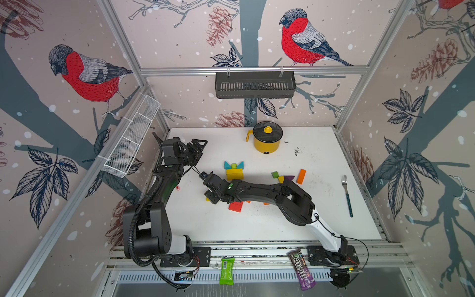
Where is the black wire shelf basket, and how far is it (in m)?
(242, 84), 1.075 m
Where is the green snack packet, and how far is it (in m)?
(227, 264), 0.716 m
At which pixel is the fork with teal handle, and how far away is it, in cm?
(344, 177), 96.2 cm
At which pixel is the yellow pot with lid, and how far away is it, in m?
(268, 135), 1.101 m
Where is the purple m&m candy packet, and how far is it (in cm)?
(307, 281), 68.2 cm
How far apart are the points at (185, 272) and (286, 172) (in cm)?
65.3
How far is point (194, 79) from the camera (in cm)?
101.3
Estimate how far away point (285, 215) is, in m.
0.56
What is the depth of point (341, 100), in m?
1.10
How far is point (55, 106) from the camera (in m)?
0.55
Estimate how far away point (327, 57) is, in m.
0.93
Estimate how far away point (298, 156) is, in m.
1.08
